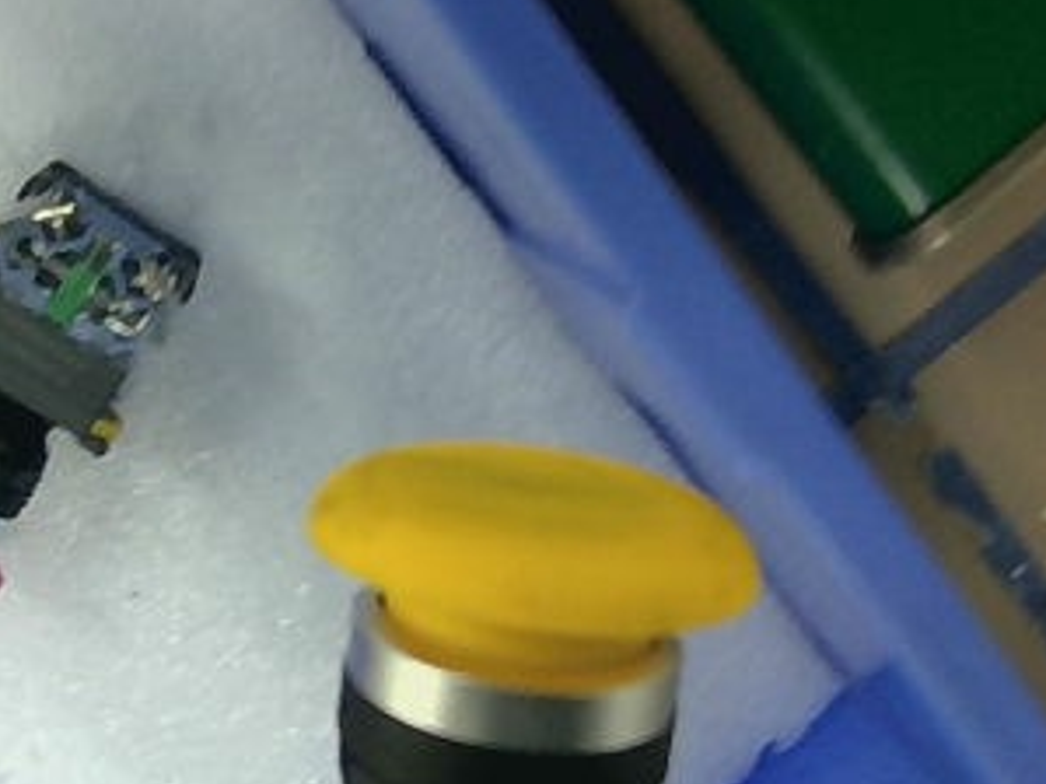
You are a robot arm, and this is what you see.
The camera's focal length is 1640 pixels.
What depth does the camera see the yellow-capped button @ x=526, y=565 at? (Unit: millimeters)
130 mm, roughly.
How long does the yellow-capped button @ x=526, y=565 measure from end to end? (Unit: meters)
That's around 0.036 m.
